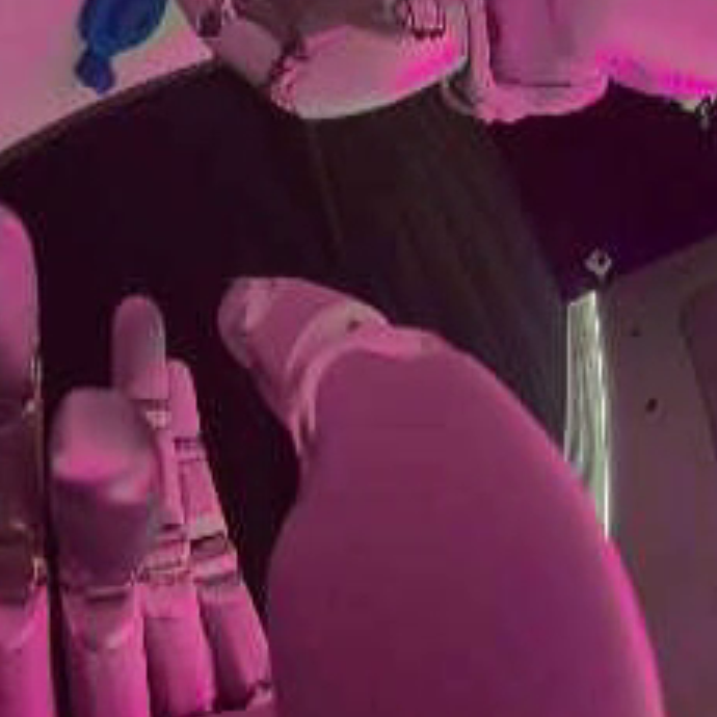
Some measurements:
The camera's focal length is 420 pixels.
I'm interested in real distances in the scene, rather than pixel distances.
What's the length of the vector from point (54, 101) to point (110, 154)? Reply in plain English. ~2.3 inches
Given point (110, 154) and point (54, 101), return the one farther from the camera. Reply in plain English. Point (110, 154) lies farther out.
Report the depth value at point (38, 48). Reply in plain English. 6.4 inches or so.
the depth at point (185, 67)? Reply in plain English. It's roughly 13.0 inches from the lens.
What's the length of the vector from point (38, 48) to point (126, 20)? Reply in plain English. Looks like 2.0 inches.
Camera distance of point (210, 107)? Reply in plain English. About 14.2 inches.
Is point (182, 141) more remote from the camera than point (126, 20)? yes
